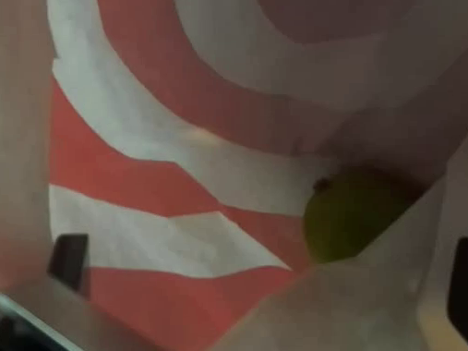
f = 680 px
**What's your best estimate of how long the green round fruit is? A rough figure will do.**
Roughly 4 cm

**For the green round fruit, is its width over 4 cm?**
No

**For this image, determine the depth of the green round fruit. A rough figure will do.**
Roughly 22 cm

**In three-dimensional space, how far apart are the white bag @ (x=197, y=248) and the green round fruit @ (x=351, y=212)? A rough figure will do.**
Roughly 6 cm

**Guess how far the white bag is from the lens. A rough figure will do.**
Roughly 26 cm

